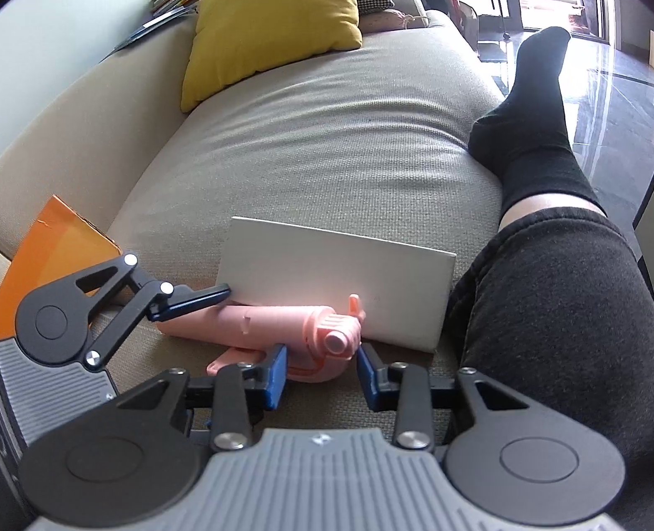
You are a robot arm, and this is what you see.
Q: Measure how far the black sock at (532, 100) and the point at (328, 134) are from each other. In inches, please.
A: Approximately 8.7 inches.
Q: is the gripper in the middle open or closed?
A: open
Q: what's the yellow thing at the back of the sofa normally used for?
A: resting or leaning on
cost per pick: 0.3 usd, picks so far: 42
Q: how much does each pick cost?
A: 0.3 usd
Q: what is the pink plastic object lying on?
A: the sofa
